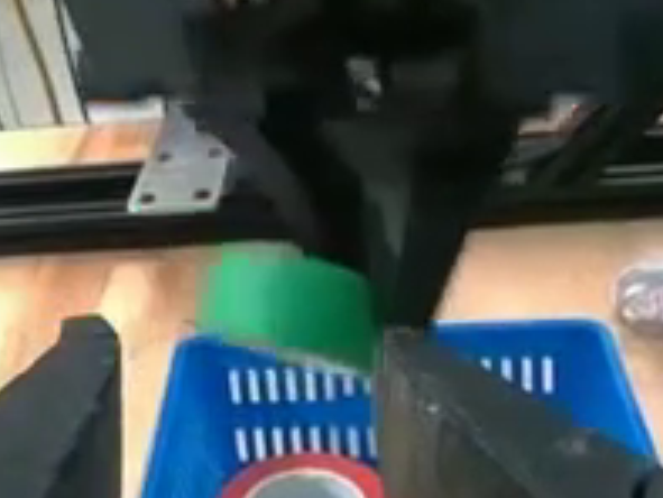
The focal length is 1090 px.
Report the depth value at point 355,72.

Point 355,72 sits about 9.2in away.

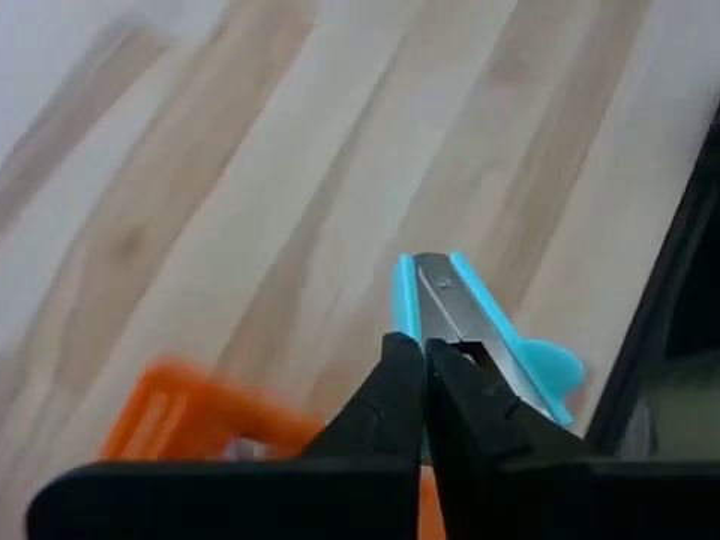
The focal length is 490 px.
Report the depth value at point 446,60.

Point 446,60 sits about 12.0in away.

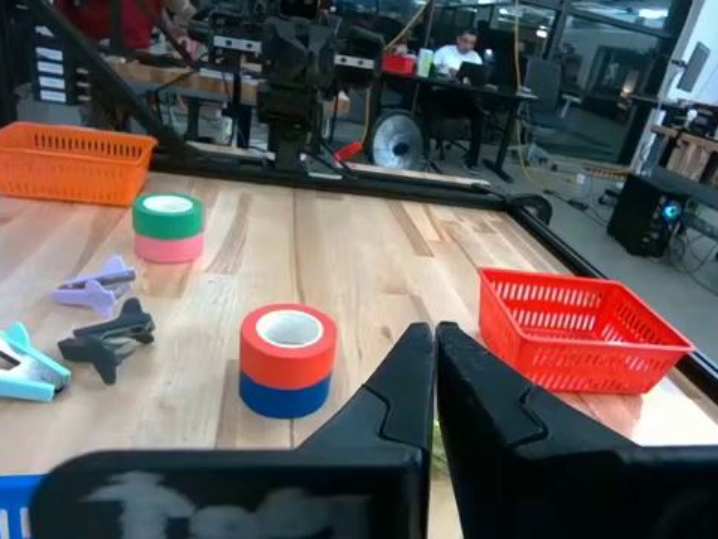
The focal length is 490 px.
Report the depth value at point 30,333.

Point 30,333 sits about 14.0in away.

